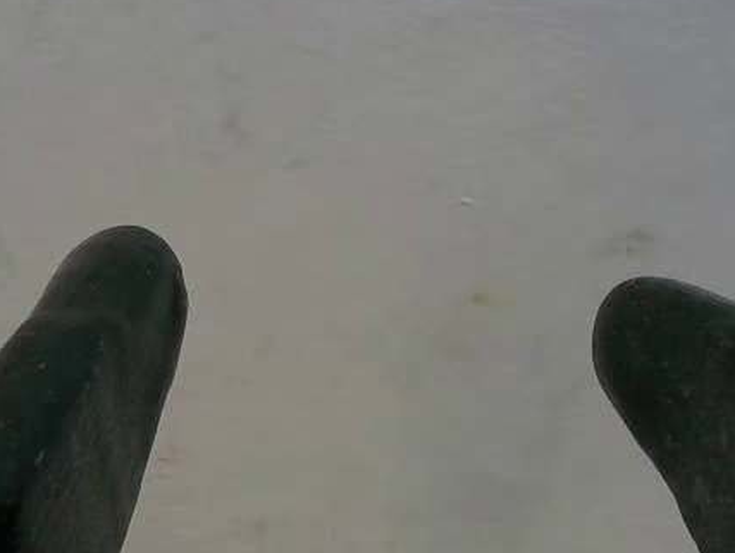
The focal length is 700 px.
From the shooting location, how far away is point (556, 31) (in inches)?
10.10

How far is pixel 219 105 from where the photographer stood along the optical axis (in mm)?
276

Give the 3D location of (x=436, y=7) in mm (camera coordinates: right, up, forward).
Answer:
(25, 98, 251)

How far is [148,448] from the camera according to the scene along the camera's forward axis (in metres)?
0.09

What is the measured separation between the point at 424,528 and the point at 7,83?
36.7 cm

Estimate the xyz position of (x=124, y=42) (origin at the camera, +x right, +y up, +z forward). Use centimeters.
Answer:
(-9.2, 8.9, 25.8)

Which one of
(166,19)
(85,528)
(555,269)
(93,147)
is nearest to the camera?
(85,528)

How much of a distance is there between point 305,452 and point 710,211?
25.6cm

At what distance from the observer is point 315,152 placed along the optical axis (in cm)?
28.9

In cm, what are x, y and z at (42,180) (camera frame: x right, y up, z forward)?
(-14.1, 4.2, 29.7)

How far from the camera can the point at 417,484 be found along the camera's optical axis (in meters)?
0.44

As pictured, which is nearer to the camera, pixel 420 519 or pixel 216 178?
pixel 216 178

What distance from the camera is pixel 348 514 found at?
0.46 m

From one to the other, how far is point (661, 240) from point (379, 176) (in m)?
0.13

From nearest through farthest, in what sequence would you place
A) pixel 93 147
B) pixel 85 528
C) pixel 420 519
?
pixel 85 528
pixel 93 147
pixel 420 519

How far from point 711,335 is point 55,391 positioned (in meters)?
0.07

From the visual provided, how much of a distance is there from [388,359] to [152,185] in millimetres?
148

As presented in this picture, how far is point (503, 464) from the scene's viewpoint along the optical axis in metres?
0.42

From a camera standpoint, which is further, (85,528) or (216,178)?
(216,178)

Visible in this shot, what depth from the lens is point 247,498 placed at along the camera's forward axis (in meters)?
0.45

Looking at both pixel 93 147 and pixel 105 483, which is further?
pixel 93 147

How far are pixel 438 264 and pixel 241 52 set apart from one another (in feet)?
0.42

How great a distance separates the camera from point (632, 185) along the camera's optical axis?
11.68 inches
